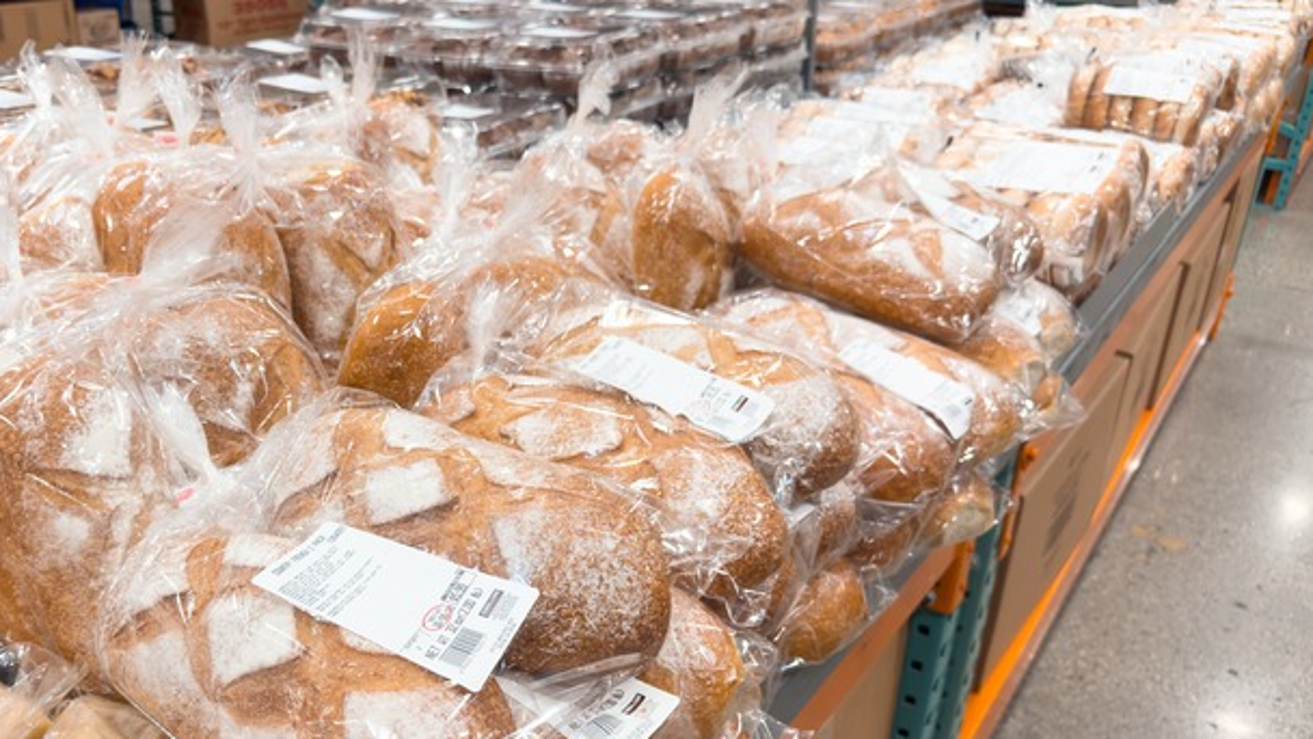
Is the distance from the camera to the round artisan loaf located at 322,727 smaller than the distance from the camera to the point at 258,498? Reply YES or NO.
YES
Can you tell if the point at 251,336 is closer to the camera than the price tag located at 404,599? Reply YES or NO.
NO
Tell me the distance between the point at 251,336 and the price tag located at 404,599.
34 cm
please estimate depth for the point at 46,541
Close to 98 cm.
